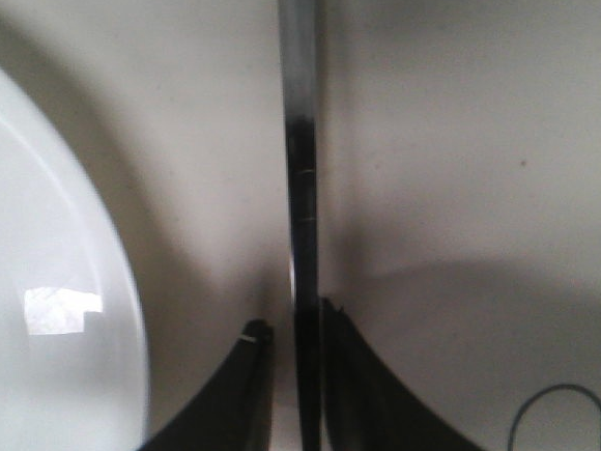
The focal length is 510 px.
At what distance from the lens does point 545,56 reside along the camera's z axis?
0.123m

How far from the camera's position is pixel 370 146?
0.407ft

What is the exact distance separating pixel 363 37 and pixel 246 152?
0.128ft

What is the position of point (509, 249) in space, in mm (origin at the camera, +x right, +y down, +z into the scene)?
(51, 6, 128)

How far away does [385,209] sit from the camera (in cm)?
12.6

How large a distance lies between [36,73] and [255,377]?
8.8 centimetres

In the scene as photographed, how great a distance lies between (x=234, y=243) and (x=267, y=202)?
13 mm

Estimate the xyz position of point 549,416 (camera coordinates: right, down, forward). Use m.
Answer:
(0.063, 0.048, 0.133)

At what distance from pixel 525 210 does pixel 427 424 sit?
2.85 inches

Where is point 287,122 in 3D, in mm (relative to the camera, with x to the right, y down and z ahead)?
(-3, -24, 119)

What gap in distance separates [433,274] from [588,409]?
5.3 cm

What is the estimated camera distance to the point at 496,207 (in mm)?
127

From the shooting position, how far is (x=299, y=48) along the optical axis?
0.389 ft

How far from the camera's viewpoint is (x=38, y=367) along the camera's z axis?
0.124 metres

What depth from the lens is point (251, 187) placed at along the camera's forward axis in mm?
125

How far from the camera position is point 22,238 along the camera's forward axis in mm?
120

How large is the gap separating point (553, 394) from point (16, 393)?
0.134m

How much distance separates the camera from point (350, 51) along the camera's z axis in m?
0.121
